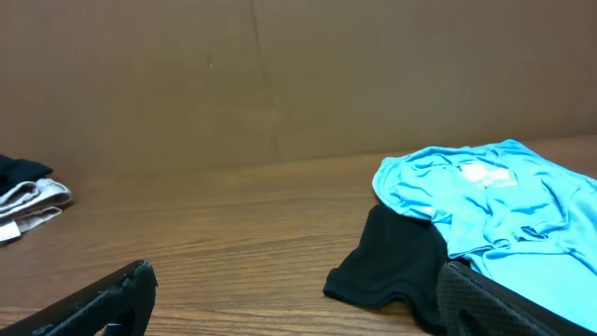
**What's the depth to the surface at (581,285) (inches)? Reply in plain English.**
Maybe 10.1 in.

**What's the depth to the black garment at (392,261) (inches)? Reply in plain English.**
Maybe 13.3 in.

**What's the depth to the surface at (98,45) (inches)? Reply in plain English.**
Maybe 22.5 in.

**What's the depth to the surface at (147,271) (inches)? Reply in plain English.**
Maybe 3.6 in.

